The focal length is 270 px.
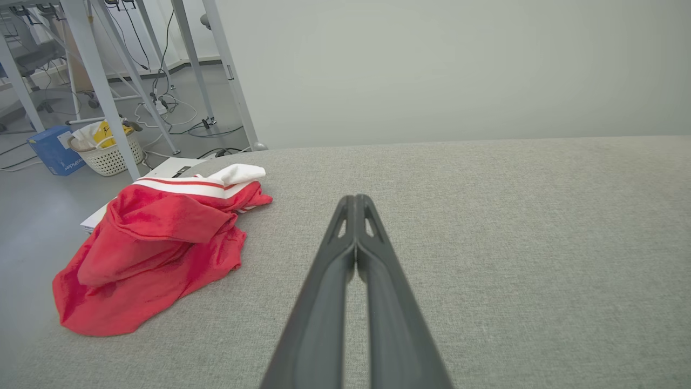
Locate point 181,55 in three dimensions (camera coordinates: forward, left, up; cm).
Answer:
(271.5, 172.2, 137.6)

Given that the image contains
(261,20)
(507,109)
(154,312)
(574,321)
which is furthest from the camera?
(507,109)

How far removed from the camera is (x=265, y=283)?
25.2cm

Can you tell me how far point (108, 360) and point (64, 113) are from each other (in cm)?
263.1

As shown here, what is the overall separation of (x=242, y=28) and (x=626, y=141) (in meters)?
0.762

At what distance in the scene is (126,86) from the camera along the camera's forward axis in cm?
235.1

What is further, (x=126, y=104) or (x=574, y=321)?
(x=126, y=104)

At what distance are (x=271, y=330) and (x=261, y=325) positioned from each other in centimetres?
1.1

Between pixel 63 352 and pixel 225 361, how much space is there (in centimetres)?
16.2

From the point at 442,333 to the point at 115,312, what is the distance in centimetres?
27.9

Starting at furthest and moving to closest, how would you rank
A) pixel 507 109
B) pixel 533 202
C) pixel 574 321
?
pixel 507 109
pixel 533 202
pixel 574 321

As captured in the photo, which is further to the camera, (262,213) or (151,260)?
(262,213)

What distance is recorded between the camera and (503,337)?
197mm

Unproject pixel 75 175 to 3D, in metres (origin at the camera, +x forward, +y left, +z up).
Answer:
(1.224, 1.310, 0.048)

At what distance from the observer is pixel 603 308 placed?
0.666ft

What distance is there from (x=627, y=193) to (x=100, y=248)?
22.03 inches

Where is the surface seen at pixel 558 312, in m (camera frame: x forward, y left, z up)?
(0.205, -0.173, -0.103)

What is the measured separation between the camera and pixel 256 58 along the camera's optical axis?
1.989 feet

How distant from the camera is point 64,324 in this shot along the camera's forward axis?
228 mm

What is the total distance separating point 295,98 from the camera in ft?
2.162

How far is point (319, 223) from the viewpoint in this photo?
0.304 metres

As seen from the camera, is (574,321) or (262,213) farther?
(262,213)

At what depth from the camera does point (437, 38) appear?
0.542 m
